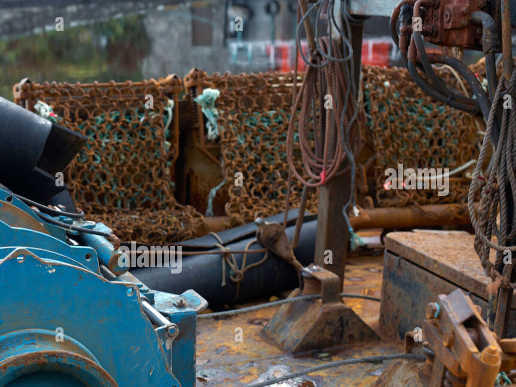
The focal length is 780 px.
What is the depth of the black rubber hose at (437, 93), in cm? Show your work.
Edge pixels: (408, 68), (476, 114)
Actual size ≈ 40.1 cm
Size in pixels = √((476 − 408)² + (114 − 68)²) = 82 px
Distance = focal length × actual size ÷ size in pixels = 780 × 40.1 ÷ 82 = 381.4 cm
